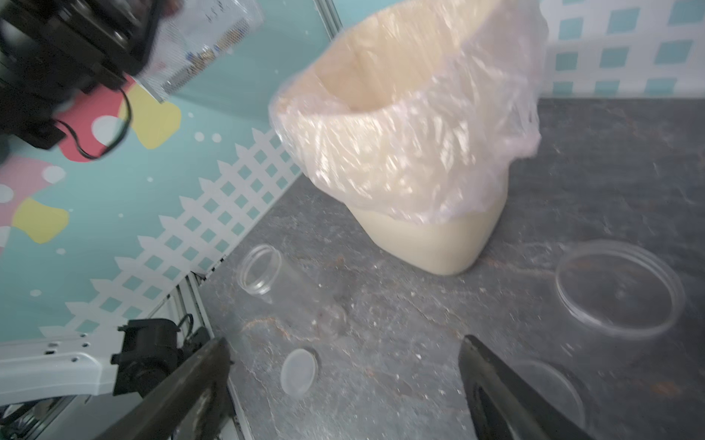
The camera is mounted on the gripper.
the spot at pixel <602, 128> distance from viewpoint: 15.2 inches
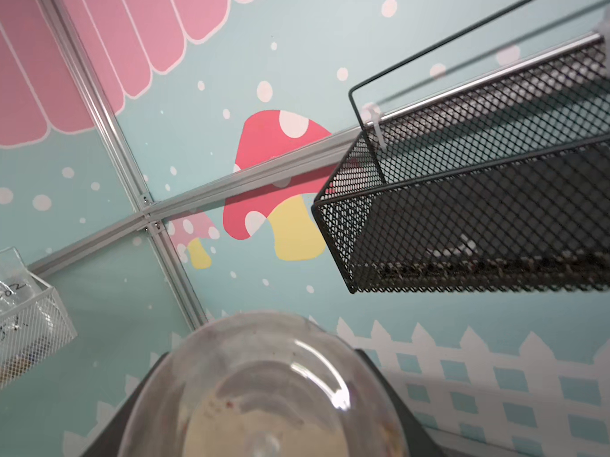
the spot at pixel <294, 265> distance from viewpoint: 20.5 inches
